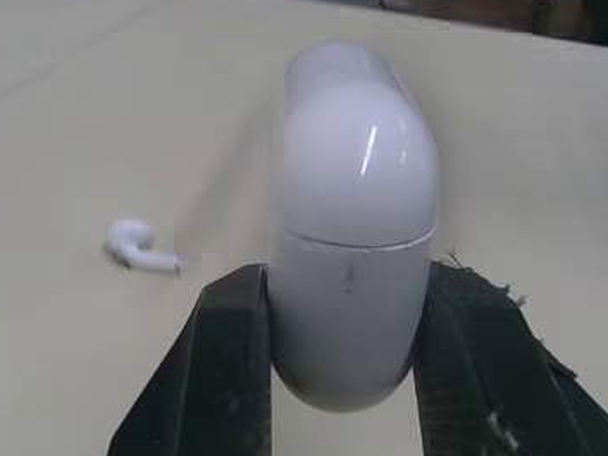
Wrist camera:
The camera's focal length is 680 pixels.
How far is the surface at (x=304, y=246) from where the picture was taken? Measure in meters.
Maybe 0.076 meters.
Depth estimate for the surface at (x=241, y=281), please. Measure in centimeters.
About 8.6 centimeters from the camera.
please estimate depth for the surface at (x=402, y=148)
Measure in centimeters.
It's about 7.5 centimeters away.
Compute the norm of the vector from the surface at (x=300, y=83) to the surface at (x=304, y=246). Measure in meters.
My estimate is 0.023 meters.
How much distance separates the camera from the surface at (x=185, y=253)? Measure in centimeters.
It's 25.0 centimeters away.
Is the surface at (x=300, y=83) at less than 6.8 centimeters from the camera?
no
